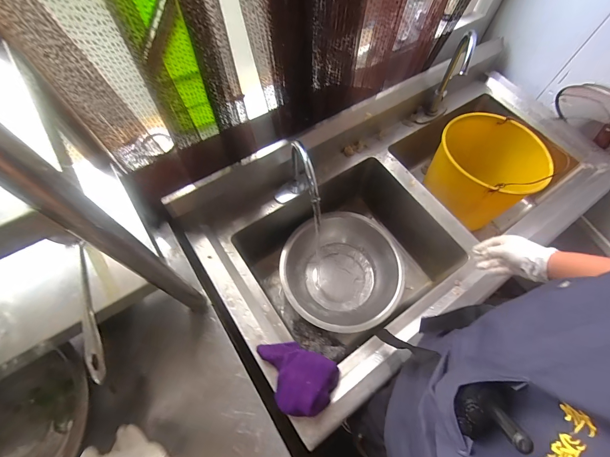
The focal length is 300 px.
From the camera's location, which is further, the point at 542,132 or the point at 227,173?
the point at 542,132

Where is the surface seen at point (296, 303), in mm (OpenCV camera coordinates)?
(-23, 214, 872)

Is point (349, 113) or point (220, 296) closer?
point (220, 296)

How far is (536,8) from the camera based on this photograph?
1.032 metres

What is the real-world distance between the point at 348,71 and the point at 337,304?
0.673 meters

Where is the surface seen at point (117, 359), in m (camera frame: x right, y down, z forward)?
(-0.396, 0.278, 0.665)

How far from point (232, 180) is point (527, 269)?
0.671 metres

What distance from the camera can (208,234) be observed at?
790mm

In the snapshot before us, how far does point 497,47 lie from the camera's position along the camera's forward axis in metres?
1.010

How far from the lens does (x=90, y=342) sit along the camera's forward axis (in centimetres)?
44.5

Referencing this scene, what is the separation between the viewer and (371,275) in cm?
99.9

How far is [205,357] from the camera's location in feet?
2.131

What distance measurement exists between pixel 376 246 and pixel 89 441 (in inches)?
33.12

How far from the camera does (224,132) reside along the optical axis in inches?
28.09

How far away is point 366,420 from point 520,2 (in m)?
1.364

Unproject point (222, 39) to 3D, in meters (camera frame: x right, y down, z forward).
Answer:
(-0.129, -0.295, 0.479)

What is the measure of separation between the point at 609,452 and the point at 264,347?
56.3 centimetres

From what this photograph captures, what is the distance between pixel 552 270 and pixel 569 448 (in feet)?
1.465

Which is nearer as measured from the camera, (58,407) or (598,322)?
(598,322)

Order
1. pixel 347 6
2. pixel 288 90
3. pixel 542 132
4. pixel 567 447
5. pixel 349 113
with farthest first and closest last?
pixel 542 132 > pixel 349 113 > pixel 288 90 > pixel 347 6 > pixel 567 447

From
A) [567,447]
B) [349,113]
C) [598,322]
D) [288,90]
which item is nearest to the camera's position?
[567,447]

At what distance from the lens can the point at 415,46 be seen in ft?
2.964

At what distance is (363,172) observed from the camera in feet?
3.128
